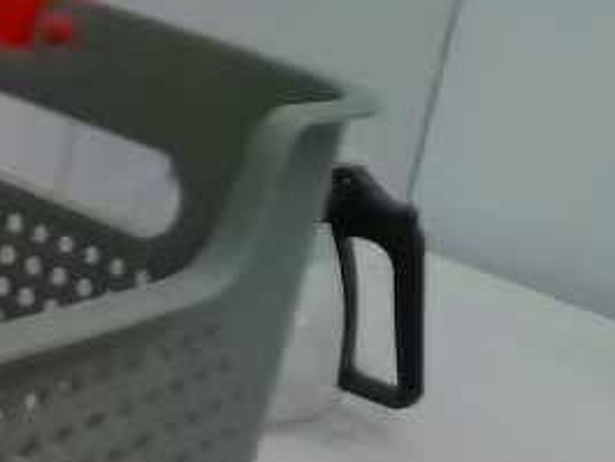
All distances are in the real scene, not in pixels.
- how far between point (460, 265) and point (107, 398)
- 69.5 centimetres
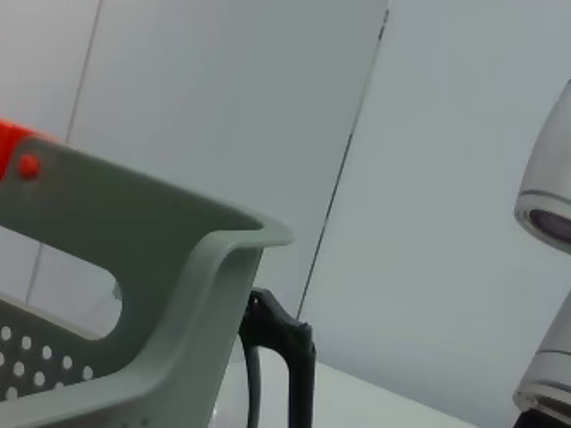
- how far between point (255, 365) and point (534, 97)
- 41.3 centimetres
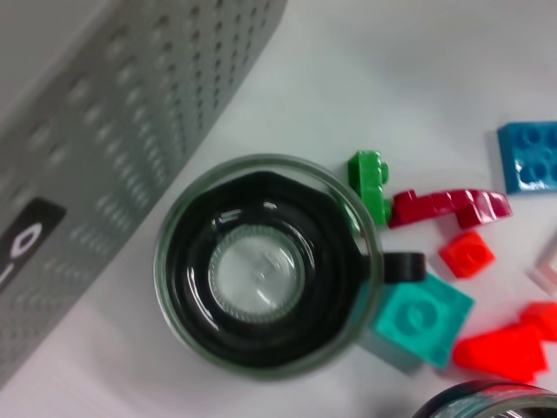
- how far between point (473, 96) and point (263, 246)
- 11.8 centimetres
